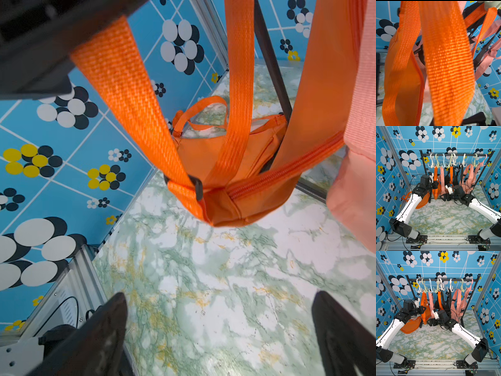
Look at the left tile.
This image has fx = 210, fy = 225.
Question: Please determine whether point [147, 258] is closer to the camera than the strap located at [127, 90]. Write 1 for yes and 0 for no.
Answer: 0

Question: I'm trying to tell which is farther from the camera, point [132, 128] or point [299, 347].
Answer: point [299, 347]

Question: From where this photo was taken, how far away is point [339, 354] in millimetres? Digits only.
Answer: 68

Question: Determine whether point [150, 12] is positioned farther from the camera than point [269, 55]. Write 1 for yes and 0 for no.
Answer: 1

